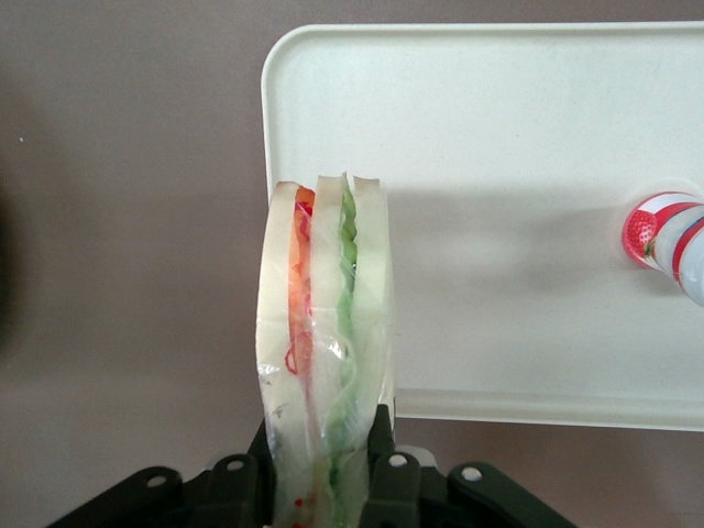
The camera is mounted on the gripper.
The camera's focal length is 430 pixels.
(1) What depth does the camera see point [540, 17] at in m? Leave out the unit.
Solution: 0.241
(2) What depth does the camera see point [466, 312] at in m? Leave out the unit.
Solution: 0.301
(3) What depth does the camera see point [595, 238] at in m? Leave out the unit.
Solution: 0.278
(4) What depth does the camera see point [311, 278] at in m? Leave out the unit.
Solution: 0.161
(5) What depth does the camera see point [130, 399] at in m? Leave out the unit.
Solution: 0.352
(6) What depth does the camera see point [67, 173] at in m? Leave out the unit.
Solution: 0.292
